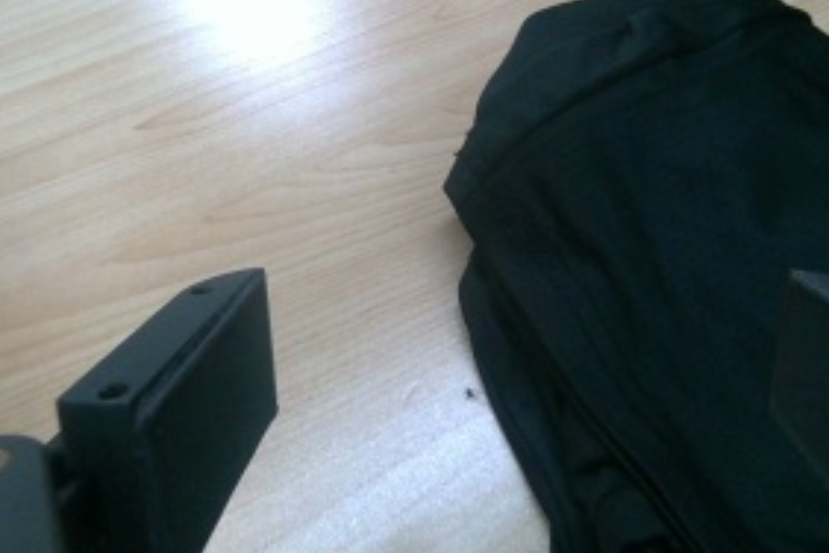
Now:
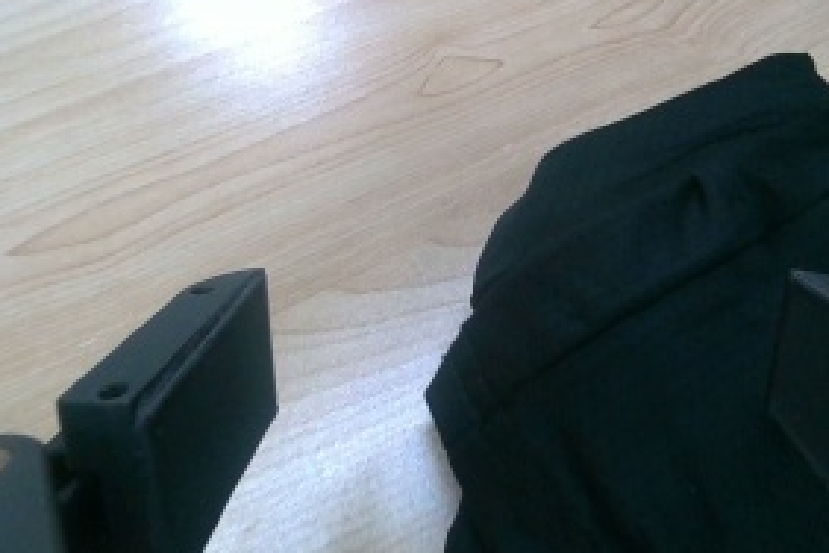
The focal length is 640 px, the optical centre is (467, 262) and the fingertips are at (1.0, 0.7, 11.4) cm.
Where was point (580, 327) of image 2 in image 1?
[545, 109]
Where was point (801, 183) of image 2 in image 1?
[705, 25]
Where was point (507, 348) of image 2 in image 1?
[496, 132]
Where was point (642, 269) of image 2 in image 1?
[587, 71]
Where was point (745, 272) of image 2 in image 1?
[662, 75]
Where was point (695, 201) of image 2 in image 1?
[627, 35]
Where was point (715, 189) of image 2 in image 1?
[639, 24]
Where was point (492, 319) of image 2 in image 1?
[487, 119]
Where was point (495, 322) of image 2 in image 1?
[488, 120]
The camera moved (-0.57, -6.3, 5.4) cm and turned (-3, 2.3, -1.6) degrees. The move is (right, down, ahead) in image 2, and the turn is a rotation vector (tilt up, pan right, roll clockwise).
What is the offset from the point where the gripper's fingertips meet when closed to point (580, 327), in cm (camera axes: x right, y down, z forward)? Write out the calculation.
Same point in image 1: (545, 109)
Lens distortion: small
Corrected for the turn = (545, 109) rotated by (3, -2.3, 1.6) degrees = (525, 76)
Parallax in y = 76 - 327 = -251 px
Pixels from centre = 76 - 262 = -186 px
Depth = (focal length * move down - pixels from centre * move ahead) / parallax = (640 * (-6.3) - (-186) * 5.4) / (-251) = (-4032 - (-1004.4)) / (-251) = -3027.6 / (-251) = 12.1 cm
Right of the camera = (x - centre x) * depth / focal length = (580 - 467) * 12.1 / 640 = 2.1 cm
Down from the camera = (y - centre y) * depth / focal length = (327 - 262) * 12.1 / 640 = 1.2 cm
From the fingertips = (right, down, depth) - fingertips = (2.1, 1.2, 12.1) - (1.0, 0.7, 11.4) = (1.1, 0.5, 0.7) cm
Between the fingers? maybe
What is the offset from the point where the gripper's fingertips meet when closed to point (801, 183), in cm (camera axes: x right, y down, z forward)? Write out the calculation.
Same point in image 1: (705, 25)
Lens distortion: small
Corrected for the turn = (705, 25) rotated by (3, -2.3, 1.6) degrees = (688, -4)
Parallax in y = -4 - 183 = -187 px
Pixels from centre = -4 - 262 = -266 px
Depth = (focal length * move down - pixels from centre * move ahead) / parallax = (640 * (-6.3) - (-266) * 5.4) / (-187) = (-4032 - (-1436.4)) / (-187) = -2595.6 / (-187) = 13.9 cm
Right of the camera = (x - centre x) * depth / focal length = (801 - 467) * 13.9 / 640 = 7.3 cm
Down from the camera = (y - centre y) * depth / focal length = (183 - 262) * 13.9 / 640 = -1.7 cm
From the fingertips = (right, down, depth) - fingertips = (7.3, -1.7, 13.9) - (1.0, 0.7, 11.4) = (6.3, -2.4, 2.5) cm
Between the fingers? no
